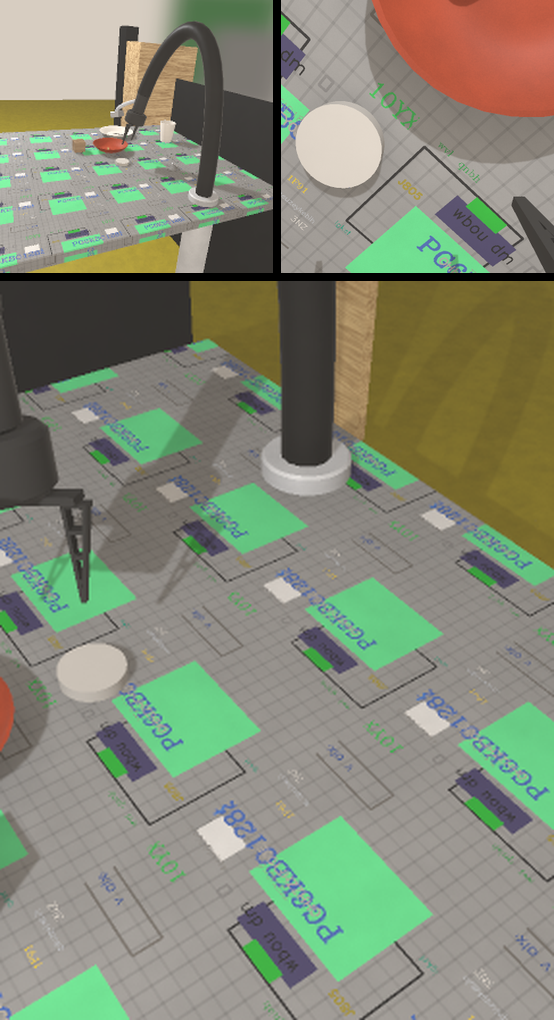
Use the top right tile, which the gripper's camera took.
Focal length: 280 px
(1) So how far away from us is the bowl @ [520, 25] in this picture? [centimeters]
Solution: 14.6cm
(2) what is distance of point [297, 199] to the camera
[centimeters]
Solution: 18.5cm
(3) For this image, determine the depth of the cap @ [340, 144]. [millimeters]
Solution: 160mm
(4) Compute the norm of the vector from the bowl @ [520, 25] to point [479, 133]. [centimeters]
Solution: 6.2cm
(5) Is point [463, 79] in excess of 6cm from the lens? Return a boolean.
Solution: true
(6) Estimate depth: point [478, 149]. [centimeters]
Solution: 17.0cm
